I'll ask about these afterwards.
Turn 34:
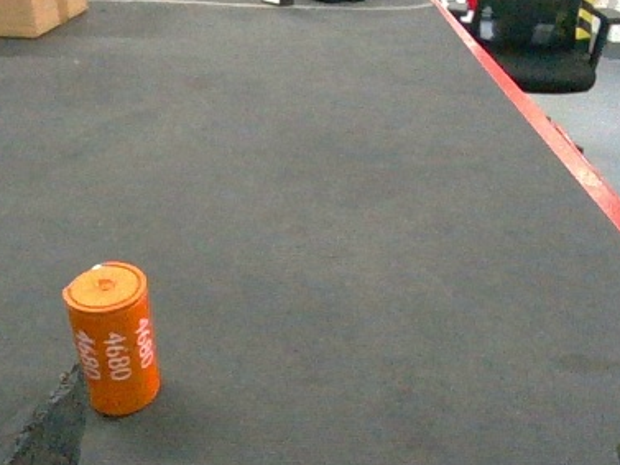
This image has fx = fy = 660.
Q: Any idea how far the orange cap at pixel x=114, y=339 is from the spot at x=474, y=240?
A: 35.0 cm.
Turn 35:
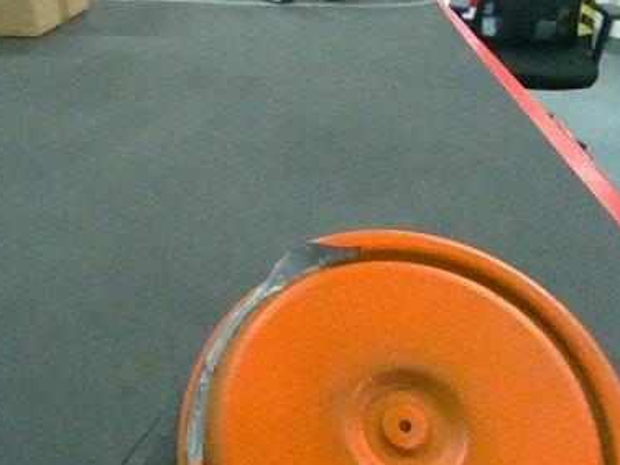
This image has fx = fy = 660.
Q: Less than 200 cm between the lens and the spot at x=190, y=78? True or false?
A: True.
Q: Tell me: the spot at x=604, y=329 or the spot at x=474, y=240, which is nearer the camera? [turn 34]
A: The spot at x=604, y=329.
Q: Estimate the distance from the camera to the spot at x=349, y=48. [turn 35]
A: 113.3 cm.
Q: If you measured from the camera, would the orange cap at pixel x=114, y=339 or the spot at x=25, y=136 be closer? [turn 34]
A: The orange cap at pixel x=114, y=339.
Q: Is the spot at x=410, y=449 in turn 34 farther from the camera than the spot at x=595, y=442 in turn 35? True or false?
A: True.
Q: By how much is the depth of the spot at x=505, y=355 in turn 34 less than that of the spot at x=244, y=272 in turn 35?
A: 7.0 cm.
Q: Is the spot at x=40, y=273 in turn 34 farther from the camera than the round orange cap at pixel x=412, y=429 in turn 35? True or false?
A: True.
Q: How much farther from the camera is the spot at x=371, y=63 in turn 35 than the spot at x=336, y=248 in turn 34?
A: 50.5 cm.
